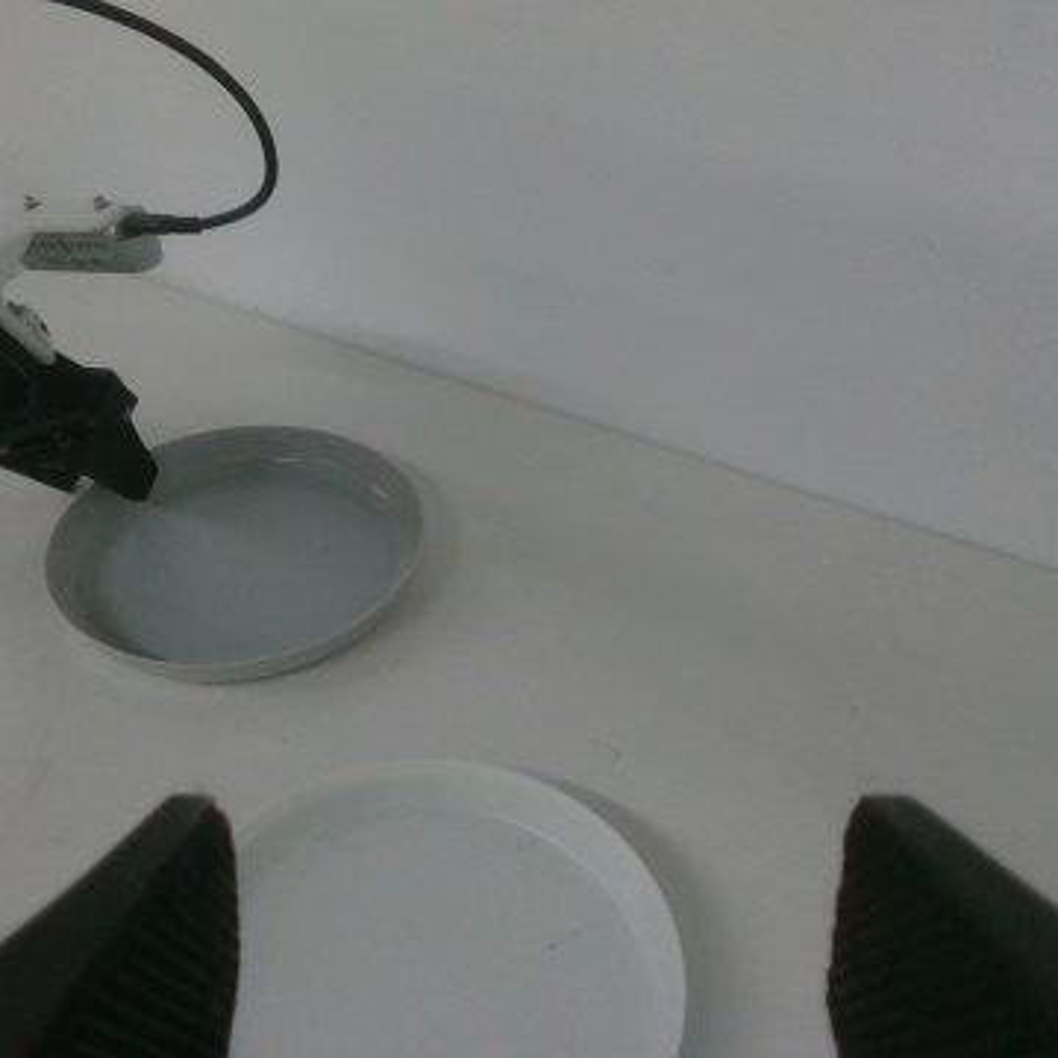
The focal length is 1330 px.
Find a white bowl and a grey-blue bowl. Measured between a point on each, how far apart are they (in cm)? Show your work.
White bowl: at (445, 912), depth: about 51.2 cm
Grey-blue bowl: at (236, 553), depth: about 65.6 cm
Offset in the image plane: about 17.1 cm
Depth offset = 65.6 - 51.2 = 14.4 cm
Distance = sqrt(offset in the image plane^2 + depth offset^2) = sqrt(17.1^2 + 14.4^2) = 22.4 cm
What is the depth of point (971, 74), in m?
0.553
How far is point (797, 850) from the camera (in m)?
0.531
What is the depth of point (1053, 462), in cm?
63.1
